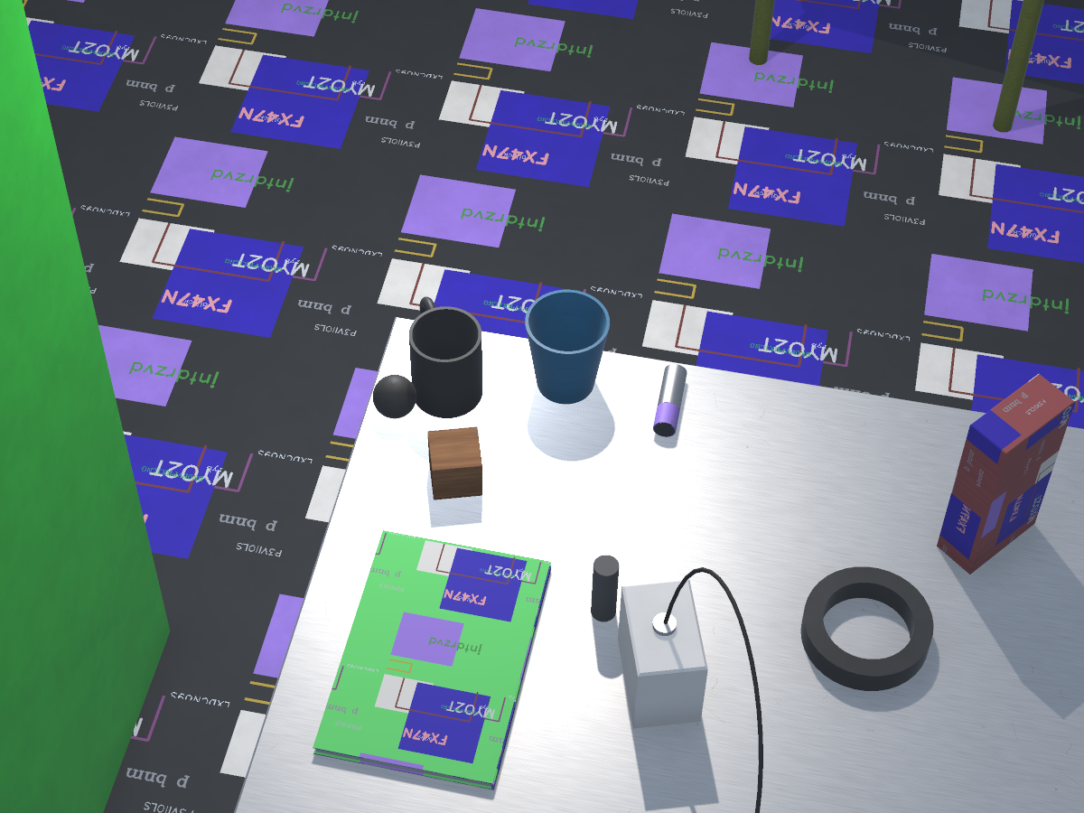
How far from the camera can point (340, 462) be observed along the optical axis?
2736mm

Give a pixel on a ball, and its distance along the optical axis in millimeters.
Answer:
[394,397], 1898 millimeters

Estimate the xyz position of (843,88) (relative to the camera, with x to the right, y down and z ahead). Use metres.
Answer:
(0.452, -0.477, 3.181)

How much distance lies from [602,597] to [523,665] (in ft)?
0.285

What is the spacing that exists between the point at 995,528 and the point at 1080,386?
1.093 metres

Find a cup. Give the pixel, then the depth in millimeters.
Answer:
[566,332], 1946 millimeters

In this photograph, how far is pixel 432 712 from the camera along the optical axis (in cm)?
172.6

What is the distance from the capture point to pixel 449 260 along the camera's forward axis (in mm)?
2956

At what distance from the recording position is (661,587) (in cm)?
171.5

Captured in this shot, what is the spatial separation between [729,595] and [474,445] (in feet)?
1.252

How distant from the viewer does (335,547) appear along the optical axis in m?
1.839

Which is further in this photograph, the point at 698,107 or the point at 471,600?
the point at 698,107

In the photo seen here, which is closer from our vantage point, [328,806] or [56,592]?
[328,806]

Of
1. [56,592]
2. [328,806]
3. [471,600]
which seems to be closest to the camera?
[328,806]

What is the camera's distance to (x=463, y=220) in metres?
3.003

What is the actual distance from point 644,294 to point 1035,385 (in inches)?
48.02

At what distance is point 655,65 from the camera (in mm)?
3208

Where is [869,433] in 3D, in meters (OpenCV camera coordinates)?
(0.297, 0.024, 1.924)

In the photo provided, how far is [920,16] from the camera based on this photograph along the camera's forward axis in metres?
3.284
